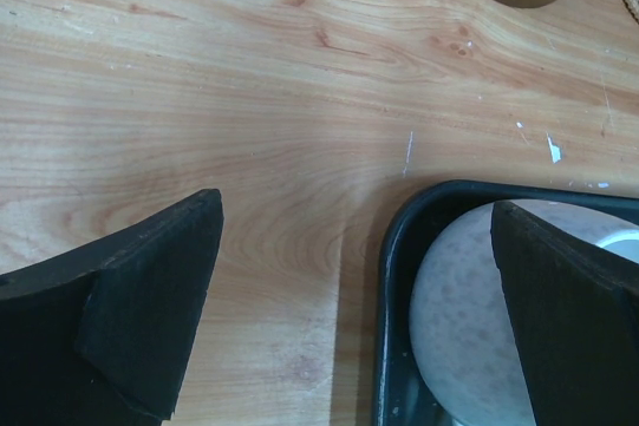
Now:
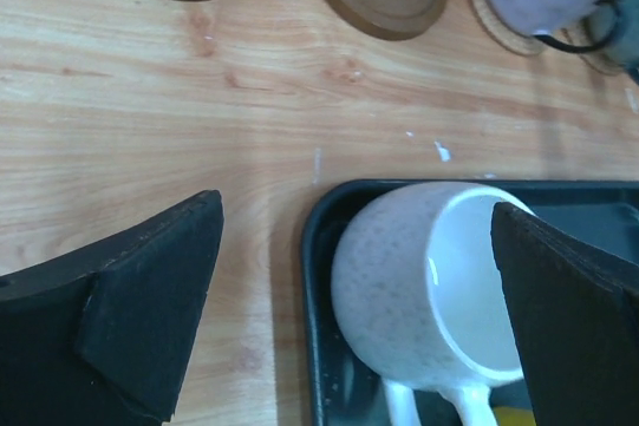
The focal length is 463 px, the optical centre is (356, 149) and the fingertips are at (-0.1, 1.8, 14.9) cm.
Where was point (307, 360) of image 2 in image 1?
[373, 381]
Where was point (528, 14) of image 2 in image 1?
out of view
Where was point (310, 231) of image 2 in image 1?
[395, 234]
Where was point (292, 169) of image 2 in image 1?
[379, 153]
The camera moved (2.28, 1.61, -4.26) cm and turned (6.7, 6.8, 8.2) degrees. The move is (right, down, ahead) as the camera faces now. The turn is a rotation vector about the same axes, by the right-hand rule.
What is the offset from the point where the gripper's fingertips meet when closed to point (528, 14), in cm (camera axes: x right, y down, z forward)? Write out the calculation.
Match in image 1: out of view, so can't triangulate
Depth by eye ≈ 34.1 cm
Right of the camera = (x − centre x) × depth ÷ focal length = (528 − 356) × 34.1 ÷ 463 = 12.7 cm
Down from the camera = (y − centre y) × depth ÷ focal length = (14 − 149) × 34.1 ÷ 463 = -9.9 cm
From the fingertips = (right, down, depth) − fingertips = (12.7, -9.9, 34.1) − (-0.1, 1.8, 14.9) = (12.8, -11.7, 19.2) cm
Would the fingertips close on that exact spot? no
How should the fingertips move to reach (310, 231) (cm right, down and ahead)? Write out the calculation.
Match in image 1: (395, 234)
Lens distortion: small
Without the rotation = (395, 234) rotated by (-6.7, -6.8, -8.2) degrees = (356, 288)
Disparity in y = 288 − 231 = 57 px
Pixels from centre = 288 − 149 = 139 px
Depth = (focal length × move down − pixels from centre × move ahead) ÷ disparity = (463 × 1.61 − 139 × (-4.26)) ÷ 57 = (745.43 − (-592.14)) ÷ 57 = 1337.57 ÷ 57 = 23.5 cm
Right of the camera = (x − centre x) × depth ÷ focal length = (310 − 356) × 23.5 ÷ 463 = -2.3 cm
Down from the camera = (y − centre y) × depth ÷ focal length = (231 − 149) × 23.5 ÷ 463 = 4.2 cm
From the fingertips = (right, down, depth) − fingertips = (-2.3, 4.2, 23.5) − (-0.1, 1.8, 14.9) = (-2.2, 2.4, 8.6) cm
Would the fingertips close on that exact spot? no
